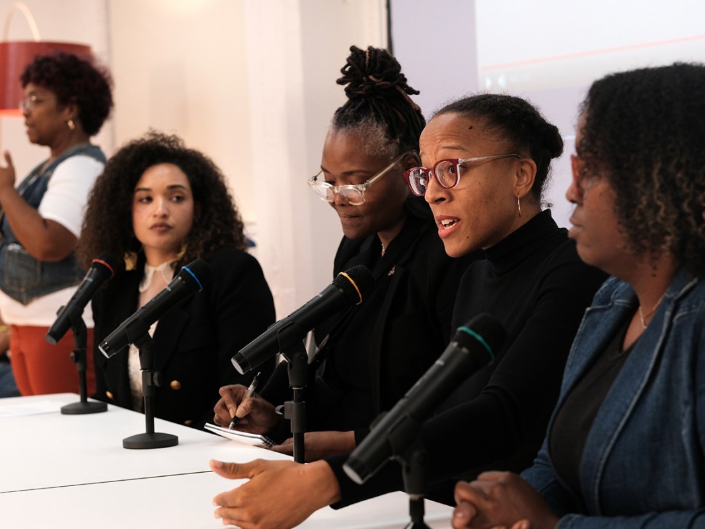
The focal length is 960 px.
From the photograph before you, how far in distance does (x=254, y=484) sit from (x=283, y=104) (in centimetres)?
302

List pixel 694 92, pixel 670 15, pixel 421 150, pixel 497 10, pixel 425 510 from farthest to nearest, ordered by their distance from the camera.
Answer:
pixel 497 10
pixel 670 15
pixel 421 150
pixel 425 510
pixel 694 92

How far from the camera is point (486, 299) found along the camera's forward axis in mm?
2009

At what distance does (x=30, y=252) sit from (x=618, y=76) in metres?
2.86

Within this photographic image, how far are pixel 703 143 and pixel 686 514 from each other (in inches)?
18.7

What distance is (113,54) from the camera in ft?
19.4

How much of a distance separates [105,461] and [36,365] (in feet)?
5.84

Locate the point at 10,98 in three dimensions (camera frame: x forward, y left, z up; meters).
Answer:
(5.23, 1.85, 0.90)

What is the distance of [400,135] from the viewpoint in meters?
2.56

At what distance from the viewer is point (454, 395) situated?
6.43 ft

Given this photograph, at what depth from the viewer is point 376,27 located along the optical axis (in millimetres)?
4167

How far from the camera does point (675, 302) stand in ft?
4.23

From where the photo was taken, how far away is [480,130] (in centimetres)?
202

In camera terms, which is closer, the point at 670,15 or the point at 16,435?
the point at 16,435

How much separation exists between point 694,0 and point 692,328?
6.62ft

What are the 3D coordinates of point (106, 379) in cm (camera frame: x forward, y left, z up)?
(309, 79, -37)

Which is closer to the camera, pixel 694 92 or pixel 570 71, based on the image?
pixel 694 92

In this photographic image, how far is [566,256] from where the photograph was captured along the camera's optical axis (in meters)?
1.82

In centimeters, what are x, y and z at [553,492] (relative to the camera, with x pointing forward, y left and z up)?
(152, -32, -36)

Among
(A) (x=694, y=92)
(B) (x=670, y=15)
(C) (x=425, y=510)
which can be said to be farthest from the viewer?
(B) (x=670, y=15)

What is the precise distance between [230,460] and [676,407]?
1.05m

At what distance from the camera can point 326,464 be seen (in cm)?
144

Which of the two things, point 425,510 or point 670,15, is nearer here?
point 425,510
